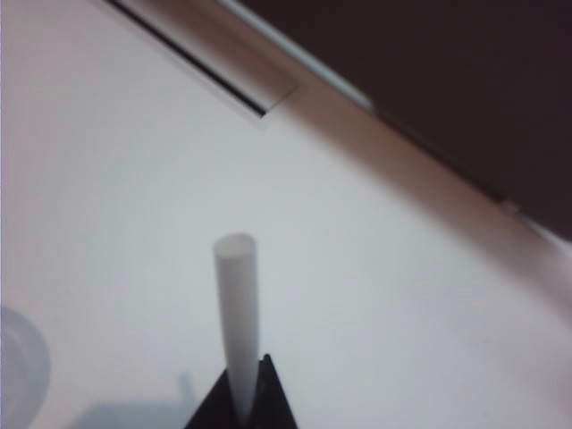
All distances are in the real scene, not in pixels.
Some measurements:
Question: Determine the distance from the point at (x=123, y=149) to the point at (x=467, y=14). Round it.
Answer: 37 cm.

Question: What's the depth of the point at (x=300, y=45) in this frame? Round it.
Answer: 55 cm.

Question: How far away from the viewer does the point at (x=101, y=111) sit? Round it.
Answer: 40 cm.

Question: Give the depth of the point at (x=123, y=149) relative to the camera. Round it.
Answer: 38 cm.

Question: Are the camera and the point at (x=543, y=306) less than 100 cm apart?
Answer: Yes.

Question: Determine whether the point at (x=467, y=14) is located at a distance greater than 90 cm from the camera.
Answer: No.

